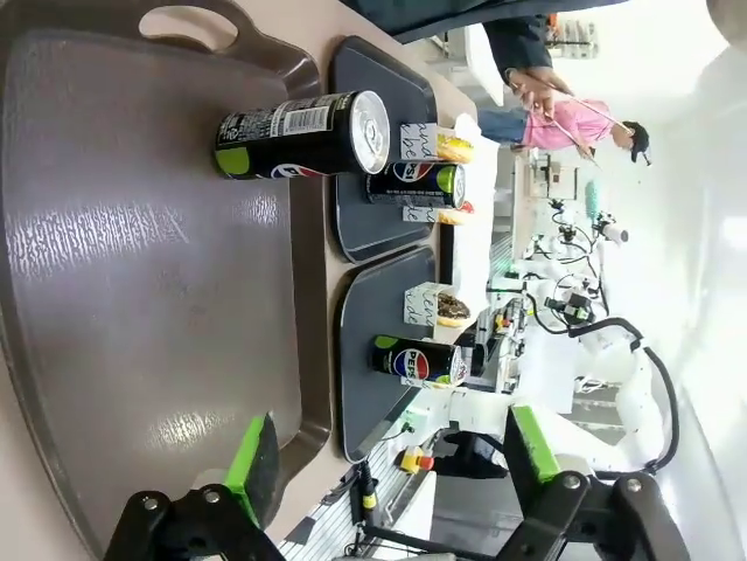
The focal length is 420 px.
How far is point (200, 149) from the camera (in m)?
0.270
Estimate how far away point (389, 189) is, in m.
0.479
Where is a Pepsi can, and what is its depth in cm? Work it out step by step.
Location: (424, 361)
Endpoints: (371, 353), (458, 366)
Apparent span = √((458 - 371)² + (366 - 353)²) = 88 px
Actual span ≈ 11.7 cm
Depth = focal length × actual span / apparent span = 420 × 11.7 / 88 = 55.8 cm
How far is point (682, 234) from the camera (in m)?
3.383
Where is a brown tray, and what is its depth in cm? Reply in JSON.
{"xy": [159, 324], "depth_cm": 25.5}
